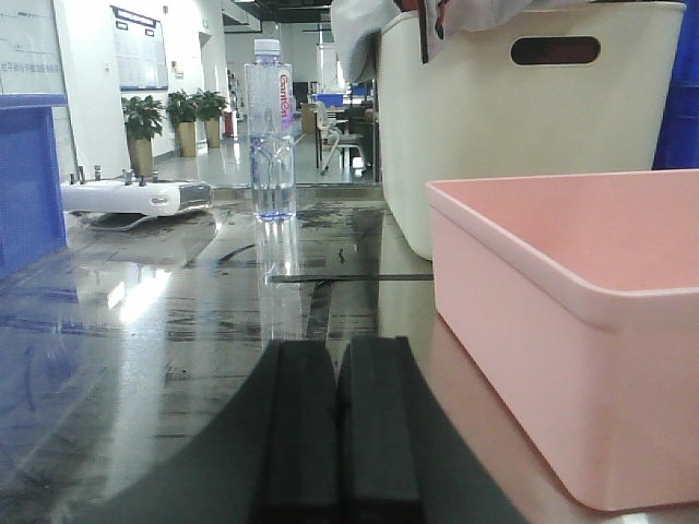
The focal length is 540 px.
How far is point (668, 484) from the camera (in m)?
0.214
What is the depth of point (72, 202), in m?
0.674
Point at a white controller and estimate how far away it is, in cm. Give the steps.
Location: (132, 199)
Edge pixels: (136, 213), (137, 182)
Size in the image = sqrt((137 - 136)**2 + (213 - 182)**2) = 31 px
True size ~ 3.8 cm
Distance = focal length * true size / size in the image = 540 * 3.8 / 31 = 66.2 cm
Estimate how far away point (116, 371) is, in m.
0.337
